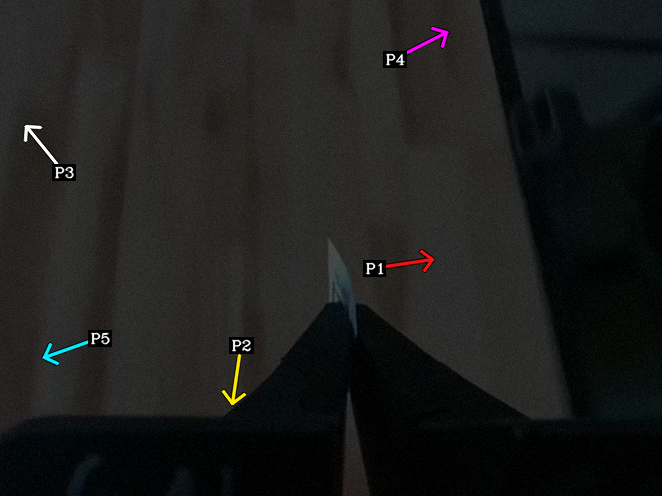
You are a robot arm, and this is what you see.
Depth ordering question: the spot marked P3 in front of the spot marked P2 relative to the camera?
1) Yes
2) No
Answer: 2
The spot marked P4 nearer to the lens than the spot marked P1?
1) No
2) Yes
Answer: 1
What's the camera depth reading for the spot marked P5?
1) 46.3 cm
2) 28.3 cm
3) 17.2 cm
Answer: 2
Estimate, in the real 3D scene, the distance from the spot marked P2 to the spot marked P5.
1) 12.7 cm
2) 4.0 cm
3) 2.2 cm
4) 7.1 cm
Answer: 1
